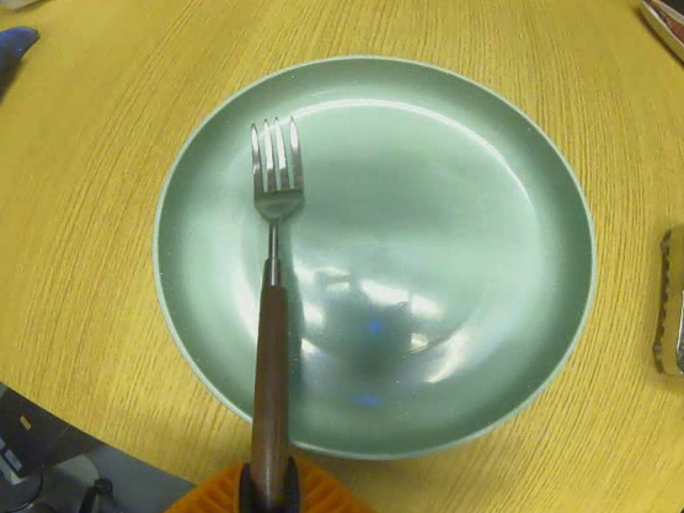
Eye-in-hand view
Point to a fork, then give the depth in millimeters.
271,342, 147 mm

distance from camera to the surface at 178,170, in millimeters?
177 mm

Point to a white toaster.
I can't tell, because I don't see any white toaster.

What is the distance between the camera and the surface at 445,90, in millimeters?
198 mm

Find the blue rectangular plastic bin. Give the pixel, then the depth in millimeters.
I can't tell, because I don't see any blue rectangular plastic bin.

